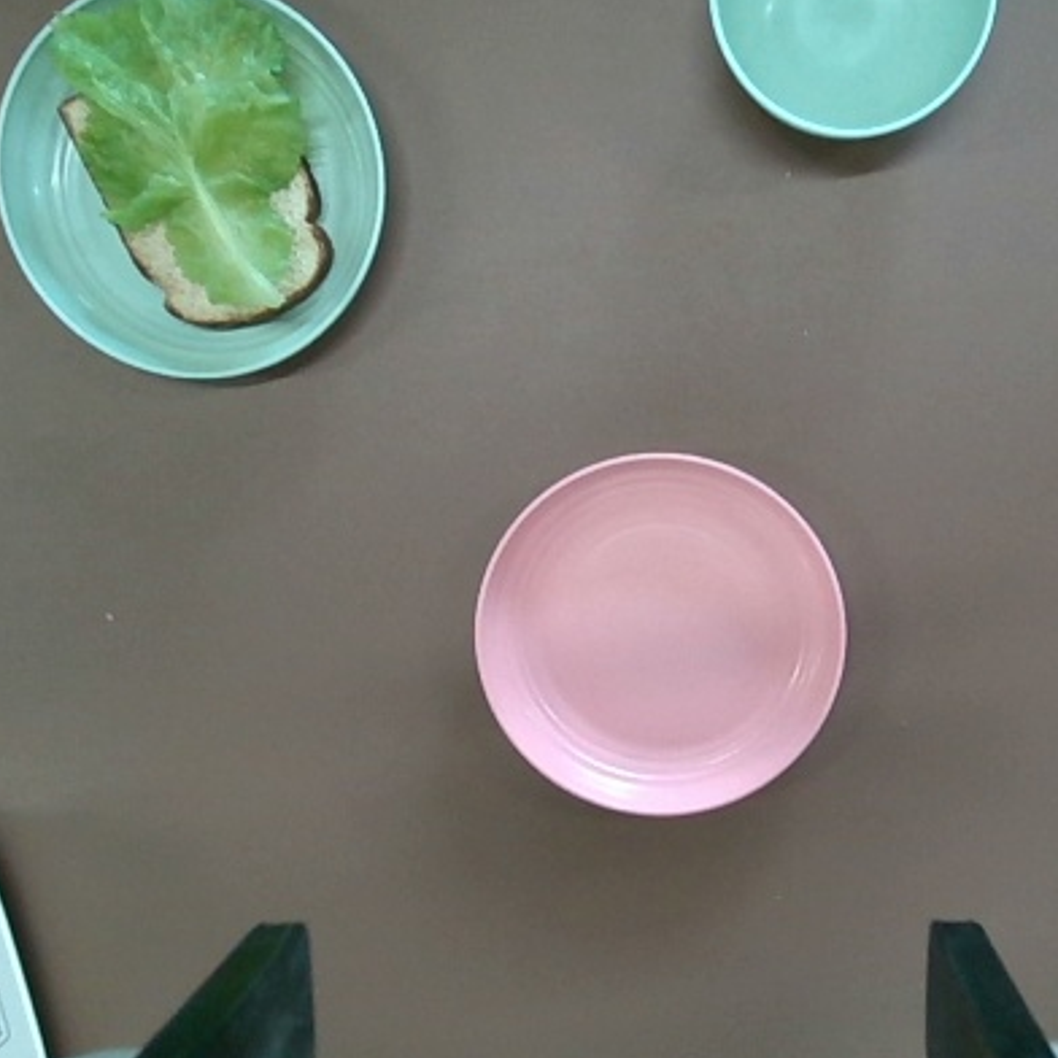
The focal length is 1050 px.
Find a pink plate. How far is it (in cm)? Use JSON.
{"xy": [659, 608], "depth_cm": 57.8}
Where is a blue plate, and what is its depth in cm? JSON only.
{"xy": [71, 255], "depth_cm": 54.5}
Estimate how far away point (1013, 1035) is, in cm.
11.7
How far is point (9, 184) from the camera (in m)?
0.533
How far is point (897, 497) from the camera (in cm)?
57.1
